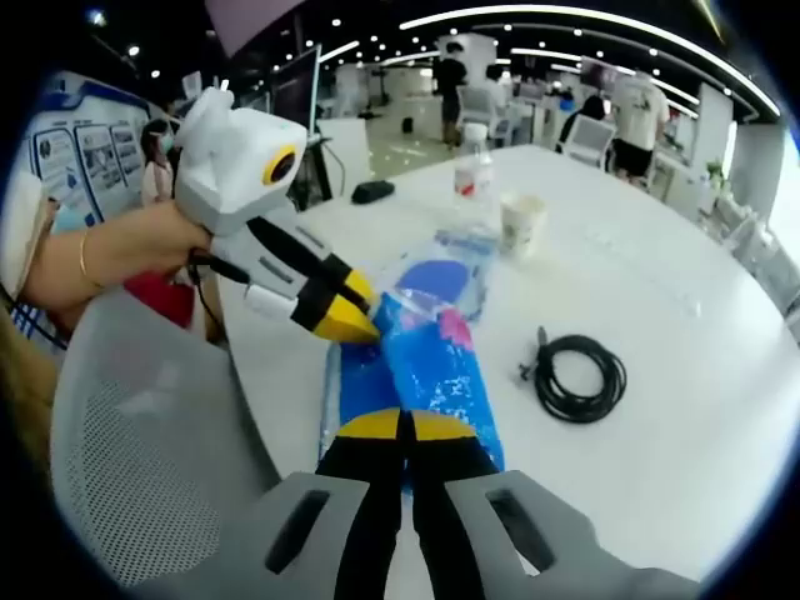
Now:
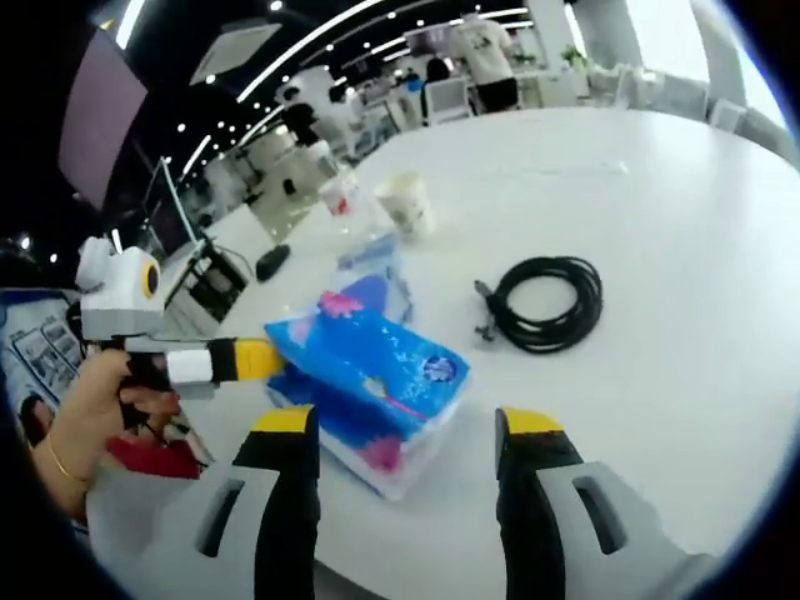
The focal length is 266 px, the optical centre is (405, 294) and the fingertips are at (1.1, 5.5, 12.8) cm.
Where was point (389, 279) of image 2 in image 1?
[473, 276]
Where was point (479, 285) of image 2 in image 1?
[541, 332]
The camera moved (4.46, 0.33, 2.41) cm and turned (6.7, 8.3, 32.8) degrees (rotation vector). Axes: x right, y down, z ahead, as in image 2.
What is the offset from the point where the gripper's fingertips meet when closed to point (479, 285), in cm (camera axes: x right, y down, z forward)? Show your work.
Match in image 1: (541, 332)
Lens distortion: too large to triangulate
Depth ~ 23.7 cm
Right of the camera ~ 6.8 cm
Down from the camera ~ -0.9 cm
Offset = (right, down, depth) - fingertips = (6.8, -0.9, 23.7) - (1.1, 5.5, 12.8) = (5.7, -6.4, 10.9) cm
Would closing now pinch that exact spot? no
